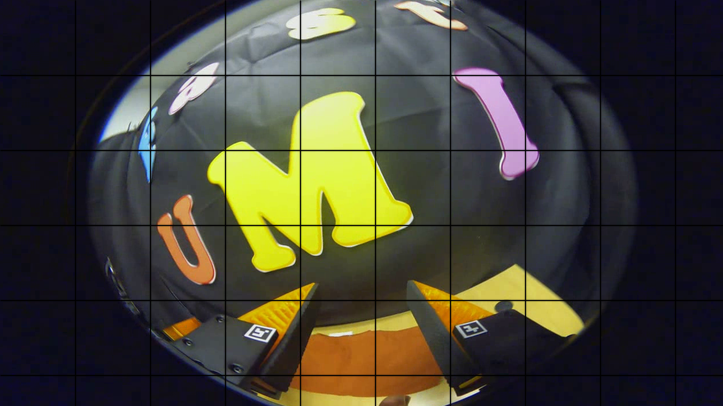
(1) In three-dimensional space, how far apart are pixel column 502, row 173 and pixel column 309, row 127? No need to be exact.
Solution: About 34 centimetres
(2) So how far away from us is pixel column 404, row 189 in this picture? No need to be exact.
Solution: About 27 centimetres
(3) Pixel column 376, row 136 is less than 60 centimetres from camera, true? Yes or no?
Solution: Yes
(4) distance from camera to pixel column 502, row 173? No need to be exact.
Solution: About 26 centimetres
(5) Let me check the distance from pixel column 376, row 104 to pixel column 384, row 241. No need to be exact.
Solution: About 25 centimetres
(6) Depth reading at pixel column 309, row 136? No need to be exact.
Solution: About 25 centimetres
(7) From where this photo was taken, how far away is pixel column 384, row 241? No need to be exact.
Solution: About 29 centimetres
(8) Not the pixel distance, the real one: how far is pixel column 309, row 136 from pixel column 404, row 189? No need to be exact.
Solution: About 17 centimetres
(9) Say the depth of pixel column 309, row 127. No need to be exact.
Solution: About 25 centimetres
